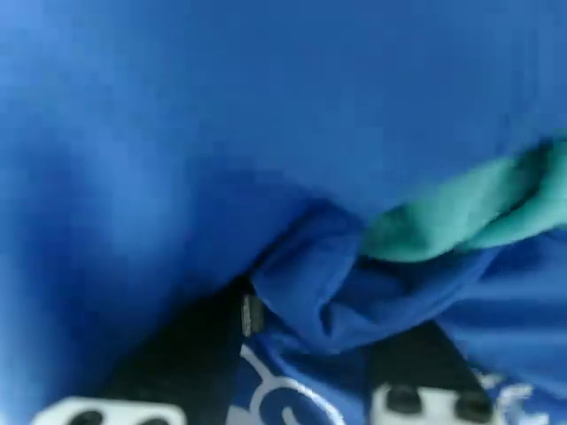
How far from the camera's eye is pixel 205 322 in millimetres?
105

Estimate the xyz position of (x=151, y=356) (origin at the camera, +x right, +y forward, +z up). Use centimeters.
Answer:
(-3.0, 9.2, -3.3)

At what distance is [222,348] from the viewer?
9.6 cm

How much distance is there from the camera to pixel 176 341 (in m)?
0.098

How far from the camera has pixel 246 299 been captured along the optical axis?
11.9 cm

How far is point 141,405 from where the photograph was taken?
7.5cm

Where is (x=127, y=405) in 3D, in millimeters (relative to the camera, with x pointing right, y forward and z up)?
(-29, 75, -36)

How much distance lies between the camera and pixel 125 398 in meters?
0.079

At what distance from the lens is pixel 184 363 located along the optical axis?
3.56 inches

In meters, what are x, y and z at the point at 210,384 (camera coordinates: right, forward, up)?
(-0.015, 0.085, -0.036)

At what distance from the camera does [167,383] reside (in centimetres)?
8.4

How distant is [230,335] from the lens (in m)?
0.104
